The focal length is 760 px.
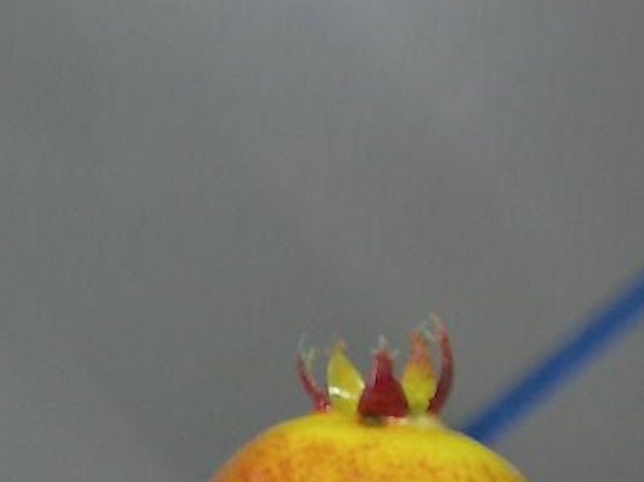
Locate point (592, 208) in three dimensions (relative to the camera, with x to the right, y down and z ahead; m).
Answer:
(0.105, -0.013, 0.297)

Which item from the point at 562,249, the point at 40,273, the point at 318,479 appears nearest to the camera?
the point at 318,479

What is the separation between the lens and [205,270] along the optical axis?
0.31 metres

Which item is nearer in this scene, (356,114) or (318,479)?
(318,479)

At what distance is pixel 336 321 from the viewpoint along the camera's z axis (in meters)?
0.31

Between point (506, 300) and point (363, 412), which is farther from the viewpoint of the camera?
point (506, 300)

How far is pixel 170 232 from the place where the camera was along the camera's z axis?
0.32 meters

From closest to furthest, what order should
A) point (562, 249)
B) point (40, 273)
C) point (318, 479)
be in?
point (318, 479) → point (562, 249) → point (40, 273)

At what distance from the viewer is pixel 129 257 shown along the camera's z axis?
1.046 ft

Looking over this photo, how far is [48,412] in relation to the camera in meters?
0.32

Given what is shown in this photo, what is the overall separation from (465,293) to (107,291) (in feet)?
0.48

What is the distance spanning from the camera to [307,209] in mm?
311

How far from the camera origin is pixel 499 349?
29.7cm

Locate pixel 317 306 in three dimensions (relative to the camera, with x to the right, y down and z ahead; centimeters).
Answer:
(-0.2, 2.6, 30.7)

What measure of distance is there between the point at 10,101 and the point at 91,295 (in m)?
0.10

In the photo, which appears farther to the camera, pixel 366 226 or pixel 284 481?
pixel 366 226

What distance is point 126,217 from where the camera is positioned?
0.32 metres

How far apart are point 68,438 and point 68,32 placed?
17.5 cm

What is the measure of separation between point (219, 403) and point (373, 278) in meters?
0.08

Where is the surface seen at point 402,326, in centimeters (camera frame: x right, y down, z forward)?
(3.2, 3.3, 30.2)

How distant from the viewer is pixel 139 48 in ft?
1.07

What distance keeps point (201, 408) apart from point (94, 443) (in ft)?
0.15

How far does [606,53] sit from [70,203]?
0.755 ft
